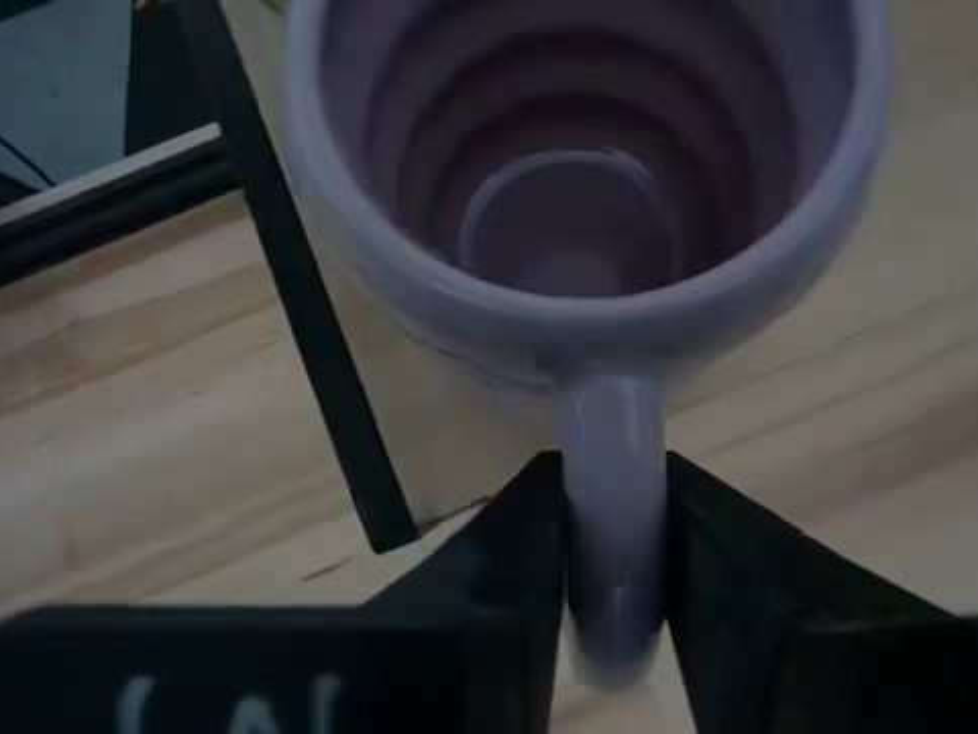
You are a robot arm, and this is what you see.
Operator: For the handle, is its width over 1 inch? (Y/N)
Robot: N
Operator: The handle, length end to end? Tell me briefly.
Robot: A ruler laid along the handle would read about 1.8 inches.
